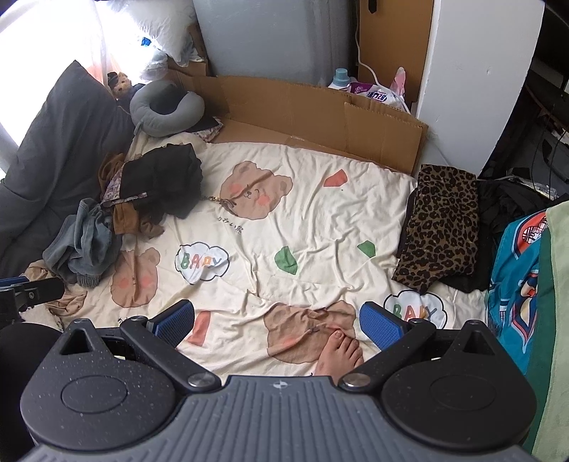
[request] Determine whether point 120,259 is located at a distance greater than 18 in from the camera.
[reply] Yes
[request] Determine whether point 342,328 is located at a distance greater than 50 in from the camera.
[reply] No
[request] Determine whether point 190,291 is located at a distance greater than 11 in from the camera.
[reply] Yes
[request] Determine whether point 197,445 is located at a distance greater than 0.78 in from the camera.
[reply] Yes
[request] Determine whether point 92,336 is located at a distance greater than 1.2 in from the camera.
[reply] Yes
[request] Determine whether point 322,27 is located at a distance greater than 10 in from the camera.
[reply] Yes
